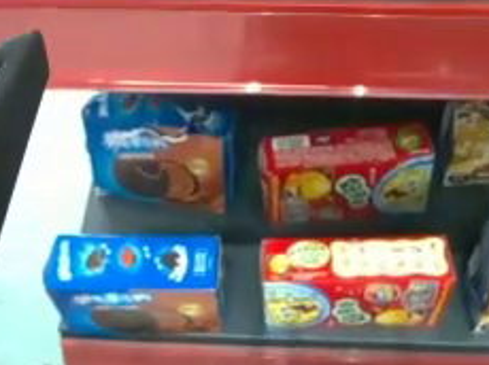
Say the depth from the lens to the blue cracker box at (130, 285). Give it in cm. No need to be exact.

52

